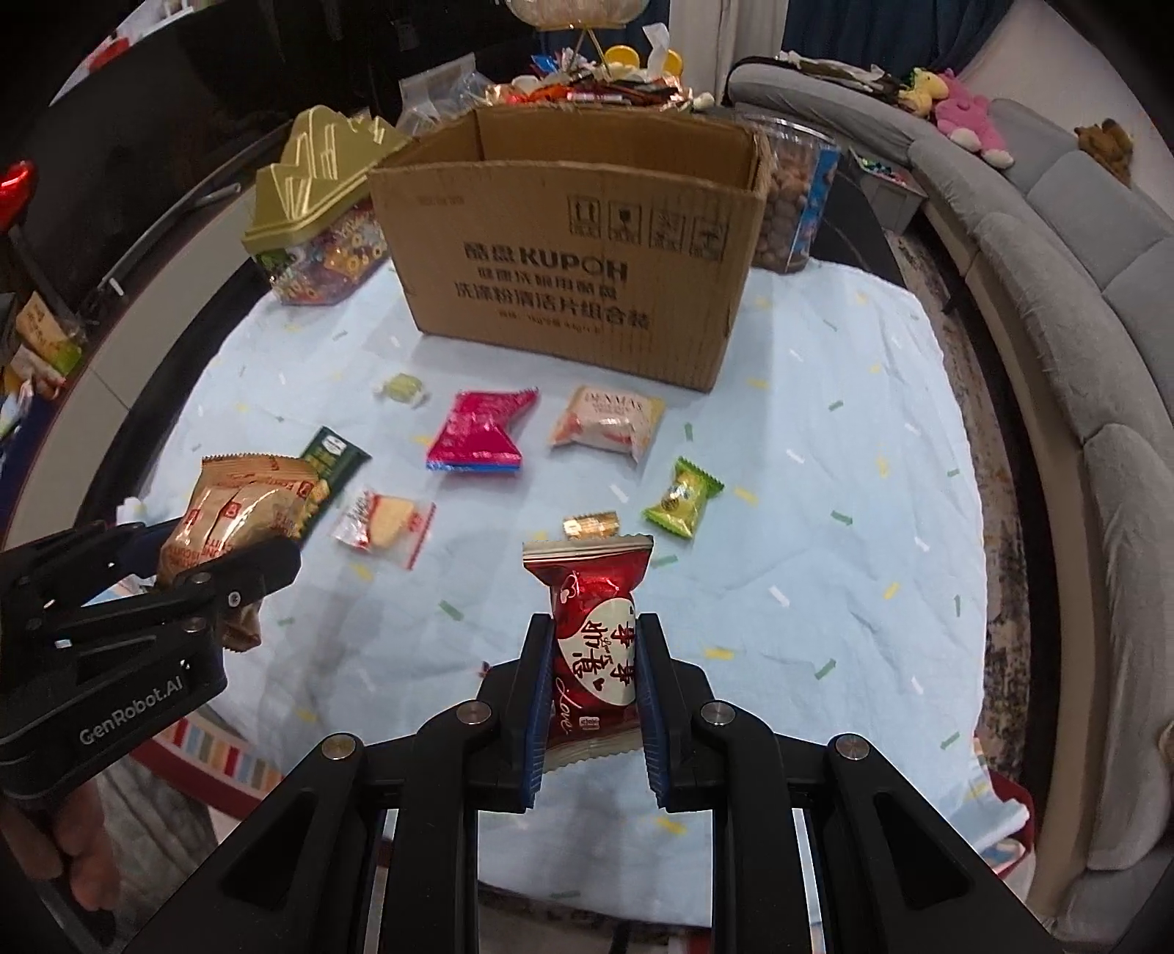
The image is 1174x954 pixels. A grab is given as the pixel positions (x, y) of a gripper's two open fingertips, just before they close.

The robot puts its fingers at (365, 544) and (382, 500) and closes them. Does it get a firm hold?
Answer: No

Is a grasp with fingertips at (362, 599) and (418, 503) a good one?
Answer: No

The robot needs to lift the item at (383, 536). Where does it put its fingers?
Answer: [[349, 574], [404, 475]]

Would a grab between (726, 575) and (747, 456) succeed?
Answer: No

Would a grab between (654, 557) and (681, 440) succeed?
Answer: Yes

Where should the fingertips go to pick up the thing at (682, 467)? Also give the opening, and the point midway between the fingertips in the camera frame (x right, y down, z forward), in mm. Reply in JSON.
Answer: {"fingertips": [[657, 545], [701, 456]], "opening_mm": 65, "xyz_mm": [50, -4, 258]}

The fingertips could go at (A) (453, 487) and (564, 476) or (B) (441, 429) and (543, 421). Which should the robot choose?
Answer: B

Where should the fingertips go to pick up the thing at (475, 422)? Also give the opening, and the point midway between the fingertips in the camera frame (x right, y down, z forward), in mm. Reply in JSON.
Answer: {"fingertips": [[427, 434], [544, 440]], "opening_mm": 78, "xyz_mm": [-69, -43, 274]}

